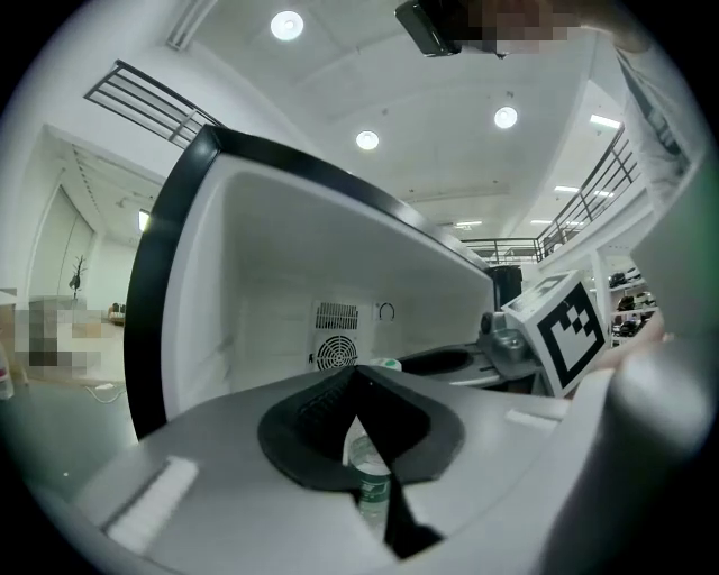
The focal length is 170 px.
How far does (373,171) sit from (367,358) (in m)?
5.19

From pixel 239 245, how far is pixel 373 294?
0.28 m

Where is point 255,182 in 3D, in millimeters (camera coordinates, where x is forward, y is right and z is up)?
(80, -57, 58)

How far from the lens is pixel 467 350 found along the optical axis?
14.2 centimetres

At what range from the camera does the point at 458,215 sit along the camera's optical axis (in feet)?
16.89

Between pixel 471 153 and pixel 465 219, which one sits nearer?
pixel 471 153

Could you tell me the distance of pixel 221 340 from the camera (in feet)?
0.43

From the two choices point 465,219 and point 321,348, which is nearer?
point 321,348

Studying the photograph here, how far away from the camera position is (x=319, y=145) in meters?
3.45

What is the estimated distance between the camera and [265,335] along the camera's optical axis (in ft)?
0.81

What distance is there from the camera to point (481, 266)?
23.0cm

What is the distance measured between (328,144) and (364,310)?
4.70m

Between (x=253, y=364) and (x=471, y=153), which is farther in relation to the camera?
(x=471, y=153)

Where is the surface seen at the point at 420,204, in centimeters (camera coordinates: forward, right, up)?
(526.9, 223.0, 269.9)

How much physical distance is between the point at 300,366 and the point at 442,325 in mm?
287

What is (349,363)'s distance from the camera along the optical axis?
0.31 metres

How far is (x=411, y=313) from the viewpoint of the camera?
388mm
